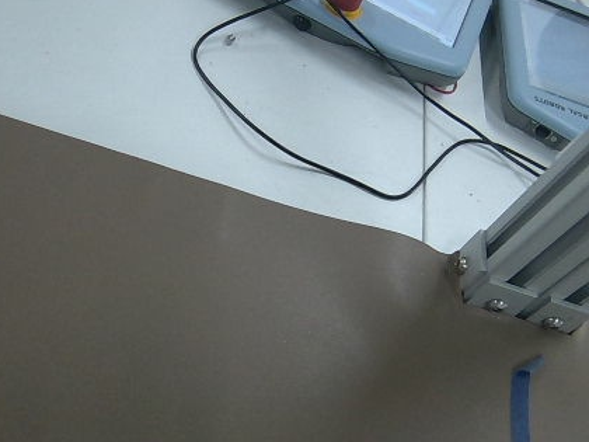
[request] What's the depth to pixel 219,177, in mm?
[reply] Somewhere near 472 mm.
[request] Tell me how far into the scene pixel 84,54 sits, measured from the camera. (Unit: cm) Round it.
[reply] About 50 cm.
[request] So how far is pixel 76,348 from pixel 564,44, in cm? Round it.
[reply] My estimate is 61 cm.
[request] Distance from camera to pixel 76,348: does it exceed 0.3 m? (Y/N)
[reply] N
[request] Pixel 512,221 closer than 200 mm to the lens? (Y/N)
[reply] N
